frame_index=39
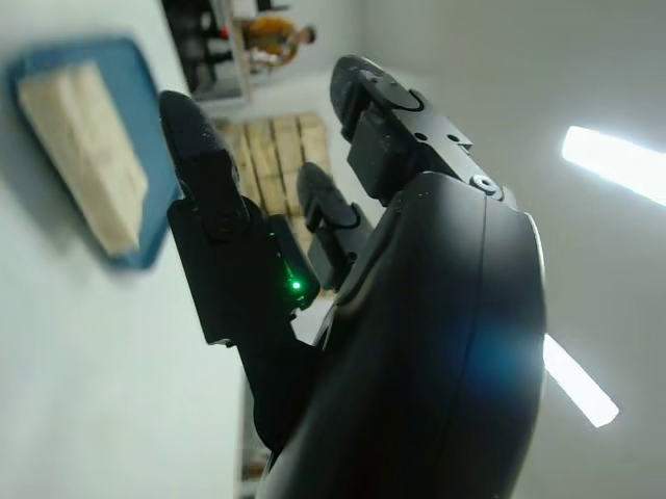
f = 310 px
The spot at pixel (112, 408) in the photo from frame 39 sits 20.2 cm from the camera.
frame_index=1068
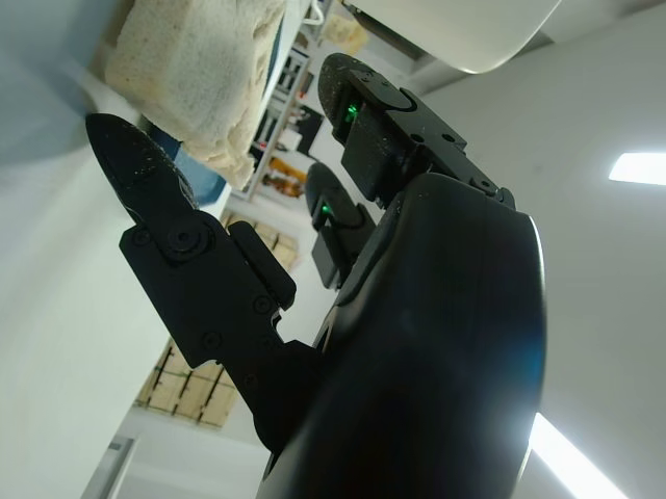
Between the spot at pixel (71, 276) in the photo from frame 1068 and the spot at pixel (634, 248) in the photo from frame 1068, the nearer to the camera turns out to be the spot at pixel (71, 276) in the photo from frame 1068.
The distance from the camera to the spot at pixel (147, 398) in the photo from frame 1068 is 293.9 cm.
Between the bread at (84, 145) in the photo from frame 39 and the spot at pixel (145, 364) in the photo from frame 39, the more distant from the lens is the spot at pixel (145, 364) in the photo from frame 39.
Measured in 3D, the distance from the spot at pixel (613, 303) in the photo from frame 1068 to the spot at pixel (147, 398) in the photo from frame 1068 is 367.7 cm.
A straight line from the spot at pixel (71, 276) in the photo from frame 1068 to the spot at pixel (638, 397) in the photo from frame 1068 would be 220.4 cm long.
